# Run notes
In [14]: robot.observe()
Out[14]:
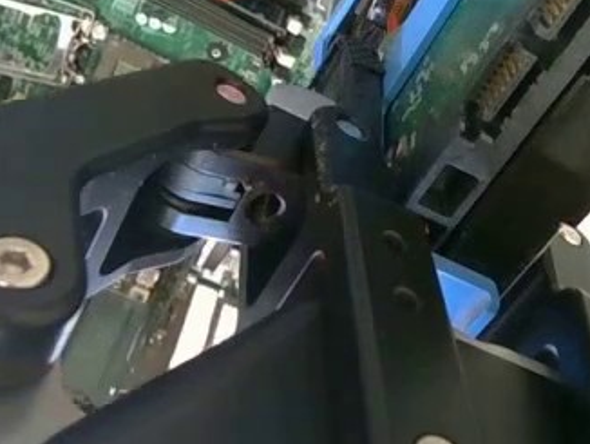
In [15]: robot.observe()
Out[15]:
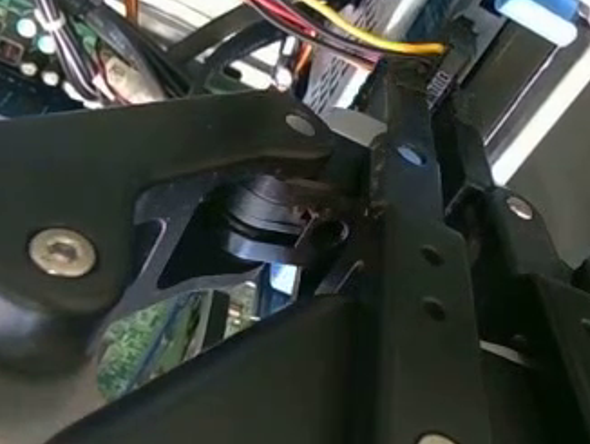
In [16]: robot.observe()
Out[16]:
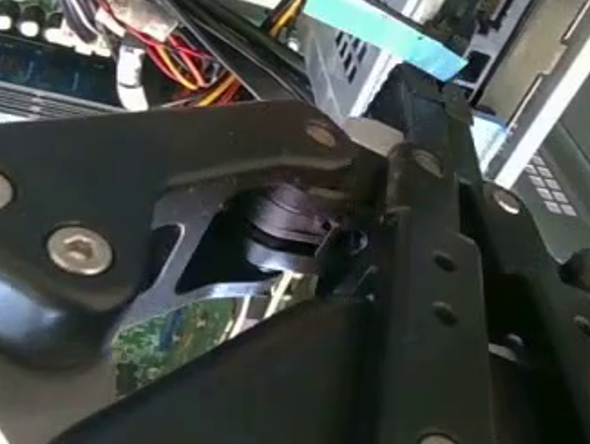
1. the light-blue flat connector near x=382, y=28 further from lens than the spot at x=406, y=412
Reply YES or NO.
YES.
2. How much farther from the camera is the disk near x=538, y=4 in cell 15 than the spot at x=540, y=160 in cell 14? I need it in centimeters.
2.1
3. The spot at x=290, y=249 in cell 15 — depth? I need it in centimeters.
11.6
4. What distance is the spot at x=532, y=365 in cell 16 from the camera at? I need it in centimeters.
8.8
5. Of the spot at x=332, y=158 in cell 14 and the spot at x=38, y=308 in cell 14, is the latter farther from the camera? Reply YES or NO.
NO.
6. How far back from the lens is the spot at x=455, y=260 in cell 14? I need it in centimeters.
12.2
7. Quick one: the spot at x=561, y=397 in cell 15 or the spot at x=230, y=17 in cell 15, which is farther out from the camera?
spot at x=230, y=17 in cell 15
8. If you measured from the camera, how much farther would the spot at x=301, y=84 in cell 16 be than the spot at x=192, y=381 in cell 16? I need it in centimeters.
16.2
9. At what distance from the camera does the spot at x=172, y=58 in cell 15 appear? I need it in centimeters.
25.8
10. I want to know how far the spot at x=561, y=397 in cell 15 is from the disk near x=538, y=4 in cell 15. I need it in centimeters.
8.0
